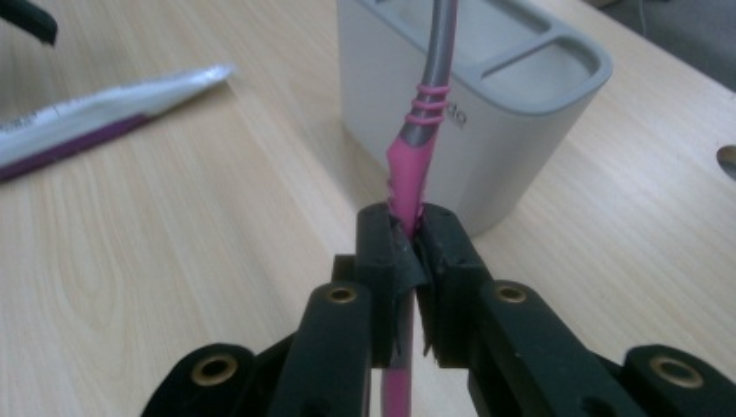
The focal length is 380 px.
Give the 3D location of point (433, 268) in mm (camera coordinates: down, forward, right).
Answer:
(13, 83, 14)

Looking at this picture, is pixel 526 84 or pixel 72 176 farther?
pixel 72 176

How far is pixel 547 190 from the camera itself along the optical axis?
27.8cm

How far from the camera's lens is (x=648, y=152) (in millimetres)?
305

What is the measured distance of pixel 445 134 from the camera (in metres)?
0.194

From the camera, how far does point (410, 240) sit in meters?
0.098

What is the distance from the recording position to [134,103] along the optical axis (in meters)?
0.273

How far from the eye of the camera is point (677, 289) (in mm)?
241

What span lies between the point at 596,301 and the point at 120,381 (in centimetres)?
27.5

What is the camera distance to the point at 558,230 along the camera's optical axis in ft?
0.853

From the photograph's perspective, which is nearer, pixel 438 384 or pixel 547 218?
pixel 438 384

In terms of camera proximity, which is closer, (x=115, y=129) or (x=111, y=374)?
(x=111, y=374)

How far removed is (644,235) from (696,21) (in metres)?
2.021

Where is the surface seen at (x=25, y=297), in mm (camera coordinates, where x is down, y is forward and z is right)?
(51, 214, -195)

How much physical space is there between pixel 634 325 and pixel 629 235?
6.6cm

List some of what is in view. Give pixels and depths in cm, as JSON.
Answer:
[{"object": "grey compartmented holder", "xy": [523, 72], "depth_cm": 21.0}, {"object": "white toothpaste tube", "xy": [94, 113], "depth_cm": 26.3}]

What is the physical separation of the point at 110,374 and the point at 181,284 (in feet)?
0.182

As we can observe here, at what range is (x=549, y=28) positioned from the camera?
19.5cm
